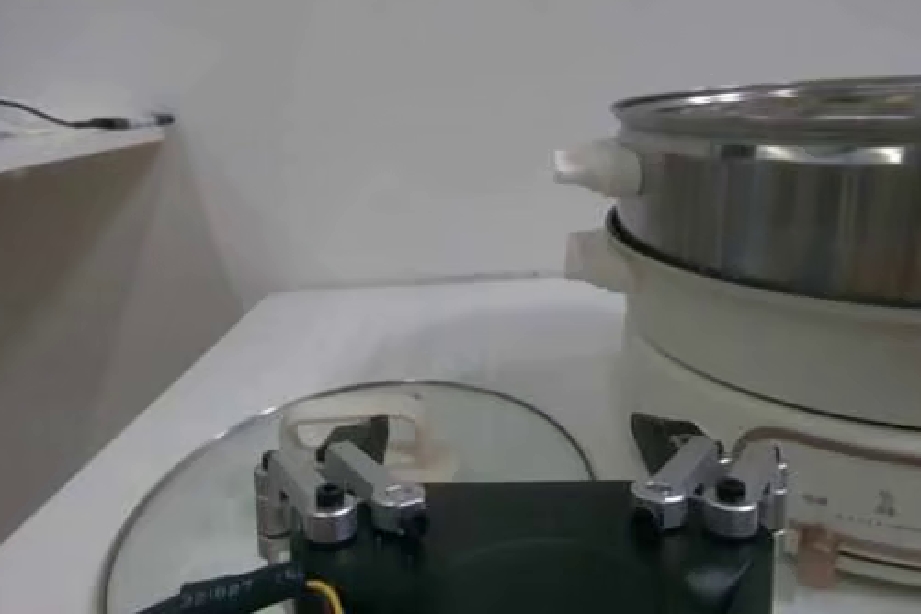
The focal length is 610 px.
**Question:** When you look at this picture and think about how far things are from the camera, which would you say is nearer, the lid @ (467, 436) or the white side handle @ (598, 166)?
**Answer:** The white side handle

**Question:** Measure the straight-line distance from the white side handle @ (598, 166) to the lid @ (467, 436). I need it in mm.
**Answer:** 211mm

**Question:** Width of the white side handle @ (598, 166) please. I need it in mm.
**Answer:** 45mm

